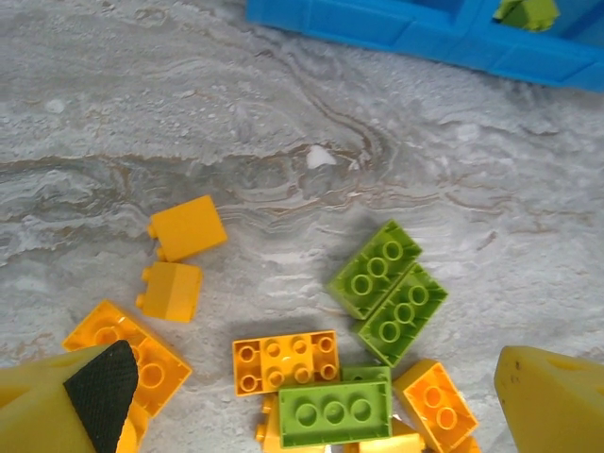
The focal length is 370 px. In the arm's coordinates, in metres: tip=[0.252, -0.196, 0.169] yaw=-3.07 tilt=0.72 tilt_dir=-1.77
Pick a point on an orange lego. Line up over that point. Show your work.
Orange lego: at (187, 228)
Where the gripper would land: (260, 339)
Error right in the image ≈ -0.046 m
Error up in the image ≈ 0.065 m
Image right, in the arm's axes = (cos(yaw), sin(yaw)) = (cos(-3.07), sin(-3.07)) = (-0.997, -0.072)
Image up, in the arm's axes = (-sin(yaw), cos(yaw)) = (0.072, -0.997)
Move = error right × image right + error up × image up = -0.046 × (-0.997, -0.072) + 0.065 × (0.072, -0.997) = (0.051, -0.061) m
Goal = tip + move = (0.252, -0.196) + (0.051, -0.061) = (0.303, -0.257) m
Distance to move = √(0.051² + (-0.061)²) = 0.080 m
Lined up before the move (within 0.02 m)? 0.080 ≥ 0.02, so no
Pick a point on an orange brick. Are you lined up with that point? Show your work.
Orange brick: at (271, 362)
Where the gripper would land: (260, 339)
Error right in the image ≈ 0.007 m
Error up in the image ≈ -0.014 m
Image right, in the arm's axes = (cos(yaw), sin(yaw)) = (cos(-3.07), sin(-3.07)) = (-0.997, -0.072)
Image up, in the arm's axes = (-sin(yaw), cos(yaw)) = (0.072, -0.997)
Move = error right × image right + error up × image up = 0.007 × (-0.997, -0.072) + (-0.014) × (0.072, -0.997) = (-0.008, 0.013) m
Goal = tip + move = (0.252, -0.196) + (-0.008, 0.013) = (0.244, -0.183) m
Distance to move = √((-0.008)² + 0.013²) = 0.015 m
Lined up (within 0.02 m)? 0.015 < 0.02, so yes
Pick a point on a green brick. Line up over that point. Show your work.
Green brick: at (368, 277)
Where the gripper would land: (260, 339)
Error right in the image ≈ 0.069 m
Error up in the image ≈ 0.038 m
Image right, in the arm's axes = (cos(yaw), sin(yaw)) = (cos(-3.07), sin(-3.07)) = (-0.997, -0.072)
Image up, in the arm's axes = (-sin(yaw), cos(yaw)) = (0.072, -0.997)
Move = error right × image right + error up × image up = 0.069 × (-0.997, -0.072) + 0.038 × (0.072, -0.997) = (-0.066, -0.043) m
Goal = tip + move = (0.252, -0.196) + (-0.066, -0.043) = (0.186, -0.239) m
Distance to move = √((-0.066)² + (-0.043)²) = 0.079 m
Lined up before the move (within 0.02 m)? 0.079 ≥ 0.02, so no
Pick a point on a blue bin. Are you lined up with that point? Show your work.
Blue bin: at (456, 32)
Where the gripper would land: (260, 339)
Error right in the image ≈ 0.127 m
Error up in the image ≈ 0.206 m
Image right, in the arm's axes = (cos(yaw), sin(yaw)) = (cos(-3.07), sin(-3.07)) = (-0.997, -0.072)
Image up, in the arm's axes = (-sin(yaw), cos(yaw)) = (0.072, -0.997)
Move = error right × image right + error up × image up = 0.127 × (-0.997, -0.072) + 0.206 × (0.072, -0.997) = (-0.112, -0.215) m
Goal = tip + move = (0.252, -0.196) + (-0.112, -0.215) = (0.140, -0.411) m
Distance to move = √((-0.112)² + (-0.215)²) = 0.242 m
Lined up (within 0.02 m)? 0.242 ≥ 0.02, so no
